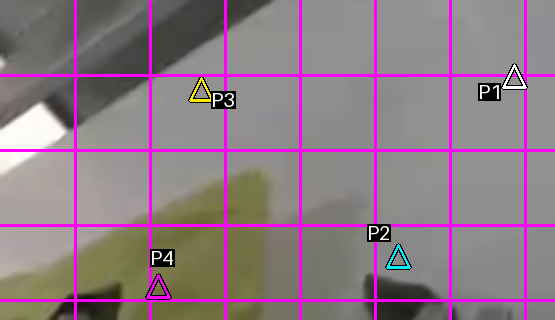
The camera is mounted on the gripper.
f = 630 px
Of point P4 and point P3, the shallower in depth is point P4.
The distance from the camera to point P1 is 27.5cm.
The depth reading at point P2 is 24.2cm.
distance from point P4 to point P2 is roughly 13.0cm
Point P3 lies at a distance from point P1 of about 24.2cm.
